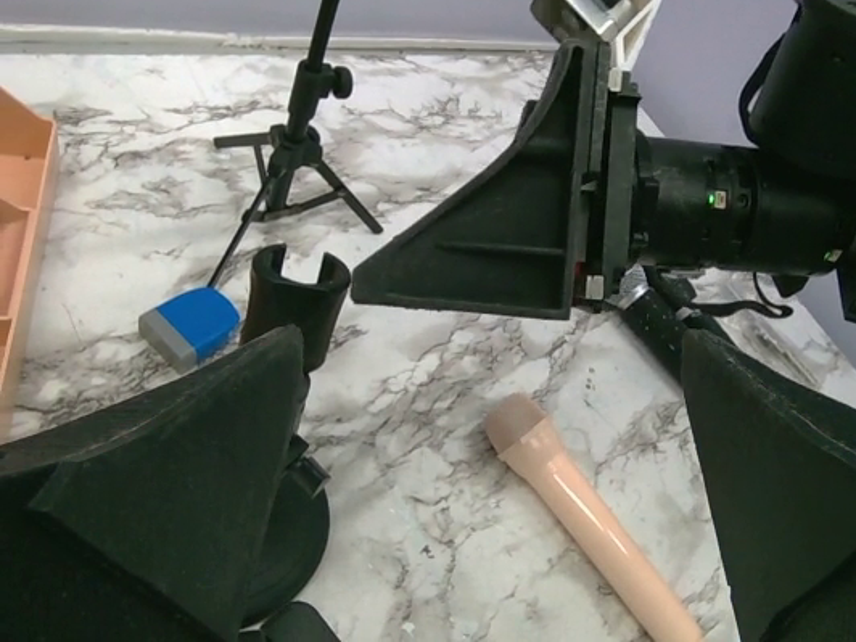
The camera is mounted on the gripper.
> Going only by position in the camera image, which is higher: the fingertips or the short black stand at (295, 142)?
In the camera image, the short black stand at (295, 142) appears higher than the fingertips.
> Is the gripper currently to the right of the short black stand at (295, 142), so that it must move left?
Yes
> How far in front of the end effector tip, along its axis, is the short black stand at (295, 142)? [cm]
About 27 cm, forward only.
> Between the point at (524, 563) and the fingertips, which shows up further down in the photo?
In the photo, the point at (524, 563) appears further down.
